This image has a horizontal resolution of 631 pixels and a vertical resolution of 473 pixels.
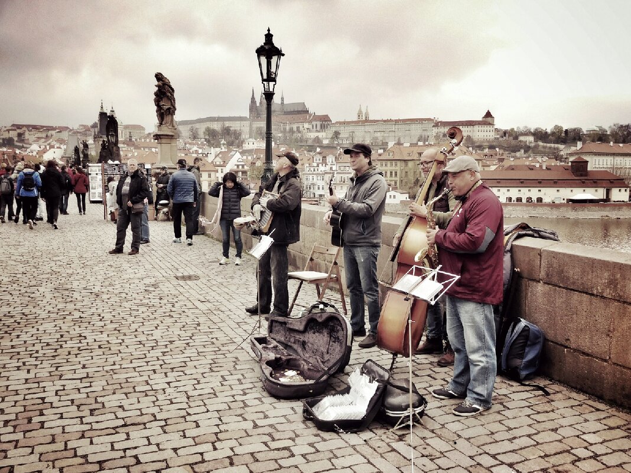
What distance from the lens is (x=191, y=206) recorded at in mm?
12977

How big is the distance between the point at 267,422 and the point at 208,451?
1.86 feet

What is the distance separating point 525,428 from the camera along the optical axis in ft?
12.2

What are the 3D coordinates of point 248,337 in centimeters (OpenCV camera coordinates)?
(-75, 114, 587)

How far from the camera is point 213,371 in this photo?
4863 mm

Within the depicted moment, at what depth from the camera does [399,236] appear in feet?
16.8

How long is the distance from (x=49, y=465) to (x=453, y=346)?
305 centimetres

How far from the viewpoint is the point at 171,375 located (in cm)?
475

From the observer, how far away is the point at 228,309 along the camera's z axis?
7125mm

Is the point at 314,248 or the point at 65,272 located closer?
the point at 314,248

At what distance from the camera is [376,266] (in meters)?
5.73

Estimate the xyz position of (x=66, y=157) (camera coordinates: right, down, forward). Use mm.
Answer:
(-26991, -8581, 56562)

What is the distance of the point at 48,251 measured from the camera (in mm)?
11578

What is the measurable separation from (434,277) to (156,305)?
4.42 meters

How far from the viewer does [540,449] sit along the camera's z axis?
341 centimetres

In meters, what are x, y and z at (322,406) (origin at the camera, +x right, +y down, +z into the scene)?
(0.06, 1.27, 3.90)

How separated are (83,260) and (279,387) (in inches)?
306

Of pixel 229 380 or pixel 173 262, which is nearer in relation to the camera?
pixel 229 380

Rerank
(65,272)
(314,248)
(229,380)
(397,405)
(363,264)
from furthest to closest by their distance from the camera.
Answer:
(65,272), (314,248), (363,264), (229,380), (397,405)

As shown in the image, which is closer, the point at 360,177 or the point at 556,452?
the point at 556,452

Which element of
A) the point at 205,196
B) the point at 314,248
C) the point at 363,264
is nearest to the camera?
the point at 363,264

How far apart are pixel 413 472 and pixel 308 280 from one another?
3.39 meters

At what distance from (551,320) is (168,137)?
55.4ft
